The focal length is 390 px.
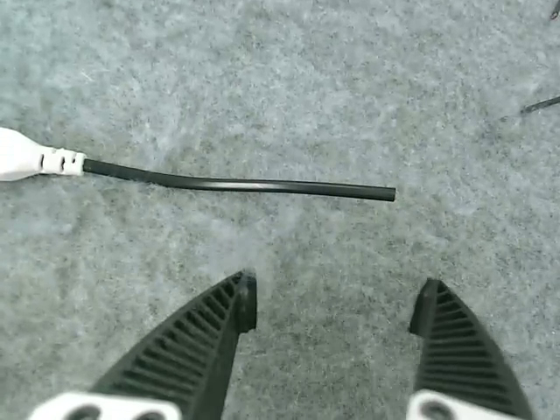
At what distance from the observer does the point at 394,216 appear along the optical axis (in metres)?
0.18

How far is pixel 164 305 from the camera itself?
0.15m

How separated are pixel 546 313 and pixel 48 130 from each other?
0.767 ft

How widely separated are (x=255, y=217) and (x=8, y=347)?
0.10 metres

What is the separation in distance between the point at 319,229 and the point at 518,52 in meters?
0.18

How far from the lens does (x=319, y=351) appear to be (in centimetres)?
15.7

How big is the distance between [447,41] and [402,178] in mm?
99

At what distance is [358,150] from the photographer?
0.622ft

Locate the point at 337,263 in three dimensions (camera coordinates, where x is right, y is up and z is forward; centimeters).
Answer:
(2.1, -2.3, 17.0)

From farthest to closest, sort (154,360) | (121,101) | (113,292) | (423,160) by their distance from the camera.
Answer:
(423,160) > (121,101) > (113,292) > (154,360)

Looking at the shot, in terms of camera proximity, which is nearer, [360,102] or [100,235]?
[100,235]

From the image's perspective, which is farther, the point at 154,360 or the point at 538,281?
the point at 538,281

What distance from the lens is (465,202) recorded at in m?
0.20

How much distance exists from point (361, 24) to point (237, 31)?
0.231 feet

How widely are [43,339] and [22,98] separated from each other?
97mm

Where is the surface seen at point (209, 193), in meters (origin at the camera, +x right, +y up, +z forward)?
(-0.033, 0.007, 0.166)

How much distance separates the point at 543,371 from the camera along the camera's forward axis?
176 mm

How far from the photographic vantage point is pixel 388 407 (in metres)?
0.16

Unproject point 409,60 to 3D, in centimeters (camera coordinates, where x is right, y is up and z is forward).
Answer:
(6.6, 8.2, 21.8)

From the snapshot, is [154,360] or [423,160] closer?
[154,360]

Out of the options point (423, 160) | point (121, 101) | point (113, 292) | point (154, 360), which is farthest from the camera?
point (423, 160)

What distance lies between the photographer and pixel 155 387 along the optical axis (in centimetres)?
8.0

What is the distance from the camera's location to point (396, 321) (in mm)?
168
